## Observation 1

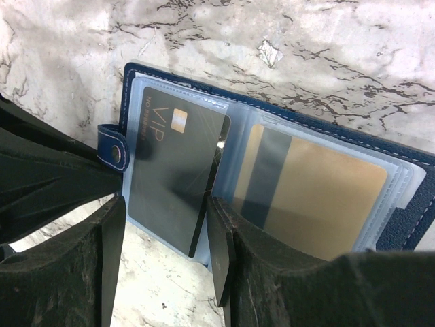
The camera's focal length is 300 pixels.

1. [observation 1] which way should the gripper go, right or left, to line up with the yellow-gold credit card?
right
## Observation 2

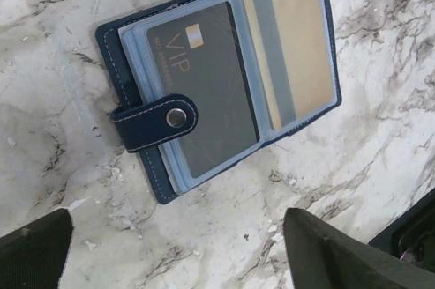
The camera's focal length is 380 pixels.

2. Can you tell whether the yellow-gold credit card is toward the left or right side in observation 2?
right
